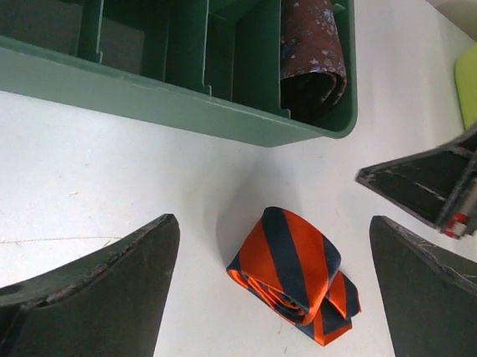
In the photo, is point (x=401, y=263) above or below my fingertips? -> below
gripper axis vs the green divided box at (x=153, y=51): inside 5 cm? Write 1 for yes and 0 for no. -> 0
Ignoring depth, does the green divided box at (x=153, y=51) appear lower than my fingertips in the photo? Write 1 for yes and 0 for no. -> 0
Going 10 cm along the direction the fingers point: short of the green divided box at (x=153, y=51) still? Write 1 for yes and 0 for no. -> 1
